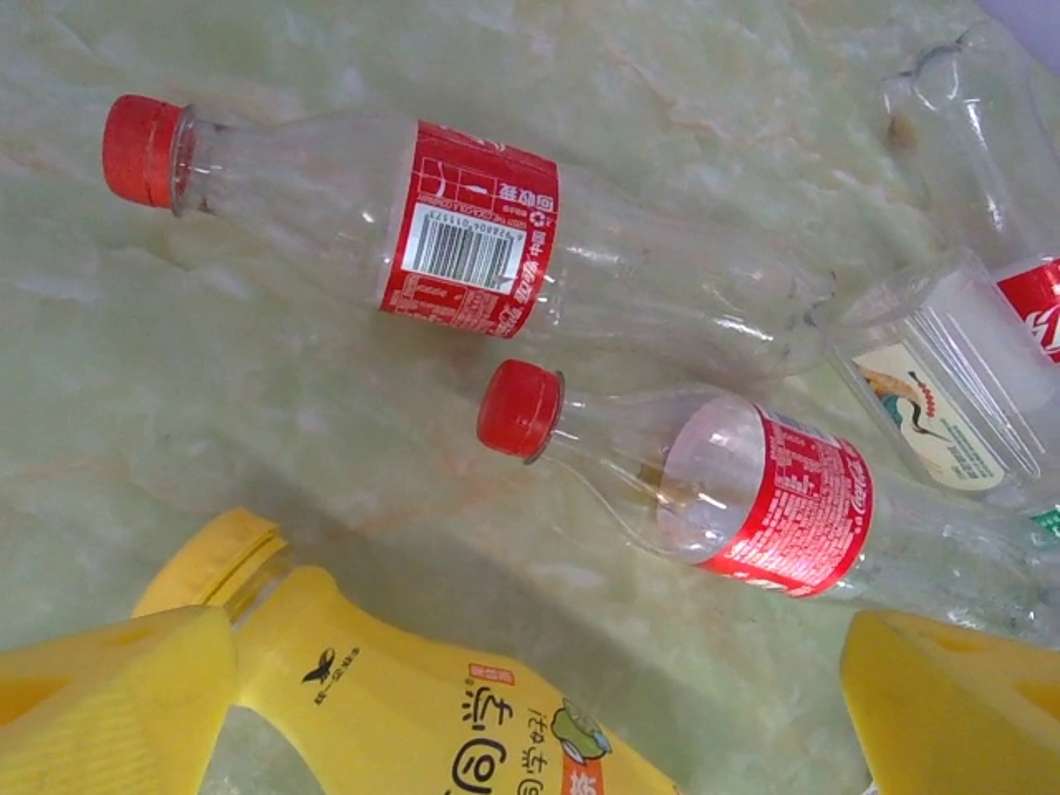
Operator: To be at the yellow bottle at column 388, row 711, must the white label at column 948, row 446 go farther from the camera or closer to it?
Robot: Closer
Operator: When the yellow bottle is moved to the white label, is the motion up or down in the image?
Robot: Up
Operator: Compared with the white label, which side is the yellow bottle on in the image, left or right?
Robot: Left
